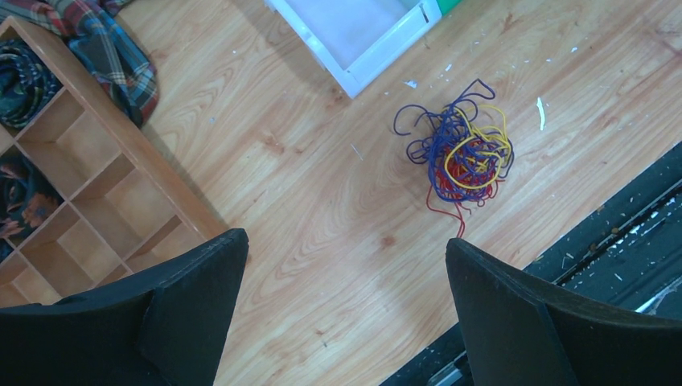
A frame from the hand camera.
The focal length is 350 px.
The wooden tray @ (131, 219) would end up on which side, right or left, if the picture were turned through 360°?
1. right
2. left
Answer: 2
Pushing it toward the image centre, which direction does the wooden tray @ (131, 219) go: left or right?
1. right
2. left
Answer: 1
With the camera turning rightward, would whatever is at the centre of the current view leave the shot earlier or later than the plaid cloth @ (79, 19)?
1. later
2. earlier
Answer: 1
